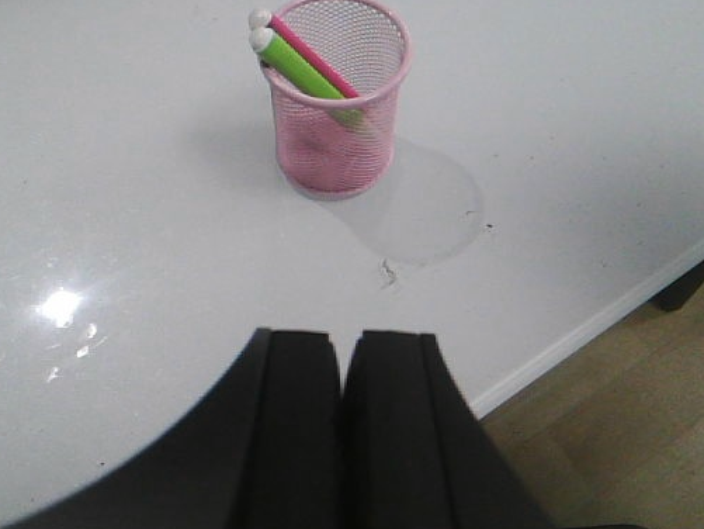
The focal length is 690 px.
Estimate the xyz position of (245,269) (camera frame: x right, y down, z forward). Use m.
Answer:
(-0.067, 0.003, 0.433)

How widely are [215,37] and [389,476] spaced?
1.641 feet

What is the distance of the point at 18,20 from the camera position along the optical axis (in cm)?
53.2

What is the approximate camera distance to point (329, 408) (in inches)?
3.70

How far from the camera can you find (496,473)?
83 millimetres

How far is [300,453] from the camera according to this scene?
0.085m

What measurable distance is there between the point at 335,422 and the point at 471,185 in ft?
1.270

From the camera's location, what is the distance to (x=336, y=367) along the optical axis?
0.106 metres

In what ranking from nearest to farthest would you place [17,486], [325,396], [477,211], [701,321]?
[325,396], [17,486], [477,211], [701,321]

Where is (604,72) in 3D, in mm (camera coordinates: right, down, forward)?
(188, -143, 509)

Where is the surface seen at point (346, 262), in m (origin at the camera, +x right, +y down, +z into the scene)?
(-0.004, -0.001, 0.436)

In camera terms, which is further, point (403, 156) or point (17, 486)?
point (403, 156)

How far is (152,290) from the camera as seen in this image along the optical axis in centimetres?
42.5

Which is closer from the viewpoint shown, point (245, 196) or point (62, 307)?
point (62, 307)

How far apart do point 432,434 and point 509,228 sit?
374 mm

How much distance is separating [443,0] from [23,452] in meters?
0.433

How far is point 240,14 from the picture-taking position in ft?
1.760

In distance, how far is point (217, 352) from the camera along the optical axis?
408 mm

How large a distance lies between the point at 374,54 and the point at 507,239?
0.475 feet

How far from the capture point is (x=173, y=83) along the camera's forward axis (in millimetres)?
503

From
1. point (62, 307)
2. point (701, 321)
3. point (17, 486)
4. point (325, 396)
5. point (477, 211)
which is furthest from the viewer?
point (701, 321)

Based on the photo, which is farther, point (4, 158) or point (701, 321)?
point (701, 321)

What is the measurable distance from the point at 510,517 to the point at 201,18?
52.6cm
